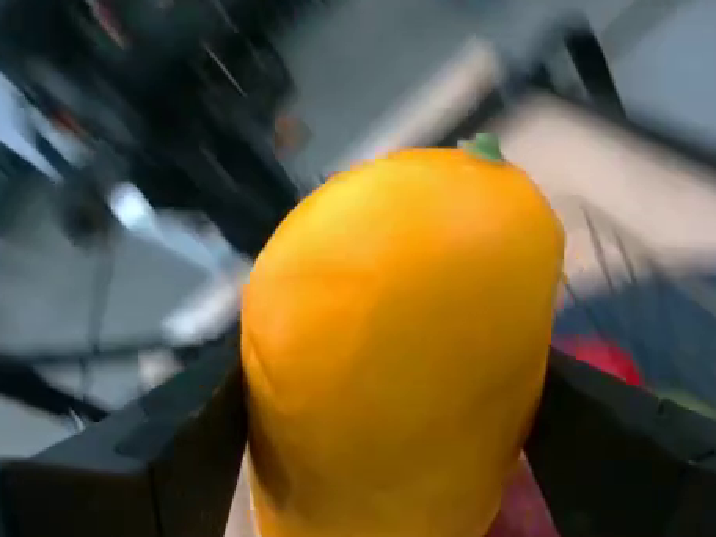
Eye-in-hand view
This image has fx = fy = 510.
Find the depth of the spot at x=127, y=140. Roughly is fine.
28 cm
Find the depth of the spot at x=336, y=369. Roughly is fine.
8 cm
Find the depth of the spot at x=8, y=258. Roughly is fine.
497 cm
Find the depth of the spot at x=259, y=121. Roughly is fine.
32 cm
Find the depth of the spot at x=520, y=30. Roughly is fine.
219 cm
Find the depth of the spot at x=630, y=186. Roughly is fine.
48 cm
